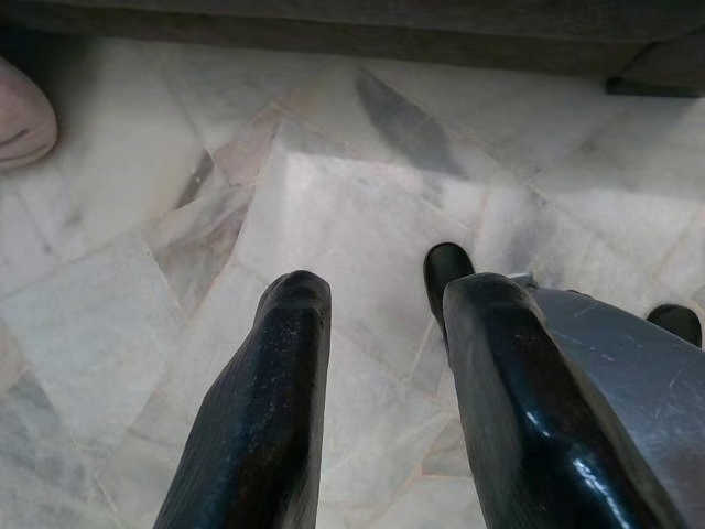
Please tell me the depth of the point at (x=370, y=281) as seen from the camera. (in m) ~0.643 m.
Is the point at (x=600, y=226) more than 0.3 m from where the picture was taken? Yes.
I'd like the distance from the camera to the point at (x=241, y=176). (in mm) ~672 mm.
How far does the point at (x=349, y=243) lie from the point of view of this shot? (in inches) ~25.5 in.
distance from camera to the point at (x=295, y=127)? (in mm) ~657 mm.
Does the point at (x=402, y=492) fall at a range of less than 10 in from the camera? No.
